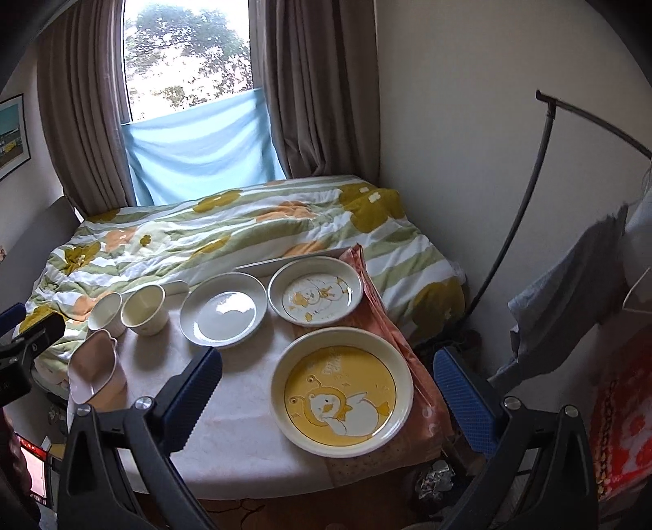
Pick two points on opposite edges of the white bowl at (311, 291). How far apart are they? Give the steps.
Actual size ≈ 17.3 cm
Opposite edges: (268, 297), (362, 286)
Size in pixels = √((362 − 268)² + (297 − 286)²) = 95 px
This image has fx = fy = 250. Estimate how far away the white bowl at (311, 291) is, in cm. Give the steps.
Depth = focal length × actual size / size in pixels = 250 × 17.3 / 95 = 45.5 cm
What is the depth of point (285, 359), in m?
0.34
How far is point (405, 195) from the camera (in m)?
1.20
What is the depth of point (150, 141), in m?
1.11
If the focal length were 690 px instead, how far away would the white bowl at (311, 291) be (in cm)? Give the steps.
Depth = focal length × actual size / size in pixels = 690 × 17.3 / 95 = 125.7 cm
